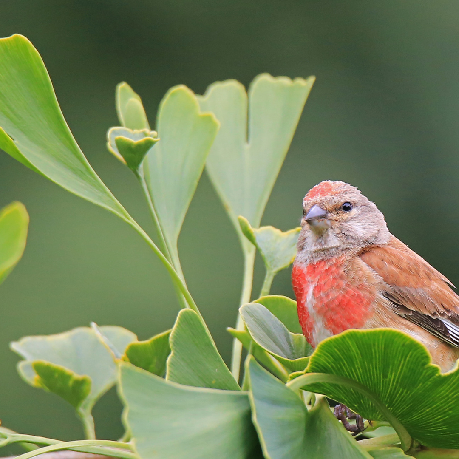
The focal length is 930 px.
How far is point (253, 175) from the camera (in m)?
0.33
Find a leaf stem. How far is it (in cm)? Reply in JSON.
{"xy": [242, 301], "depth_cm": 28.7}
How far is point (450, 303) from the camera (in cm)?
35.3
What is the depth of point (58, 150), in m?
0.26
